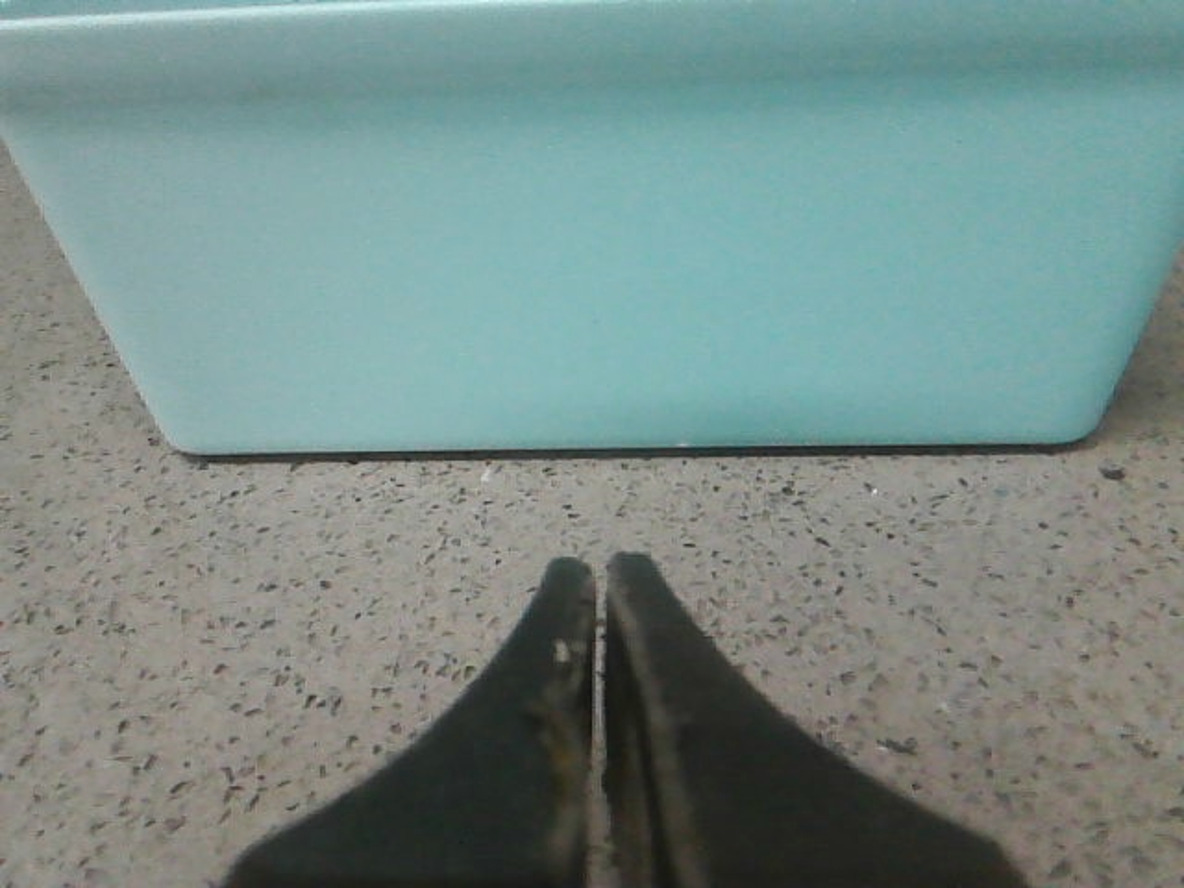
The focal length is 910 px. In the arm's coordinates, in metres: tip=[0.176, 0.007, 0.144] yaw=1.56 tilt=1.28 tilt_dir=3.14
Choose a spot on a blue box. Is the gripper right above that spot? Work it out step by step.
Blue box: pixel (592, 222)
Going straight down, the gripper lands at: (586, 853)
Offset right in the picture ≈ 0.000 m
Offset up in the picture ≈ 0.092 m
Picture right, in the arm's axes = (cos(yaw), sin(yaw)) = (cos(1.56), sin(1.56)) = (0.011, 1.000)
Picture up, in the arm's axes = (-sin(yaw), cos(yaw)) = (-1.000, 0.011)
Move = offset right · picture right + offset up · picture up = 0.000 · (0.011, 1.000) + 0.092 · (-1.000, 0.011) = (-0.092, 0.001) m
Target = tip + move = (0.176, 0.007) + (-0.092, 0.001) = (0.084, 0.008) m
Distance to move = √((-0.092)² + 0.001²) = 0.092 m
Lined up (within 0.02 m)? 0.092 ≥ 0.02, so no
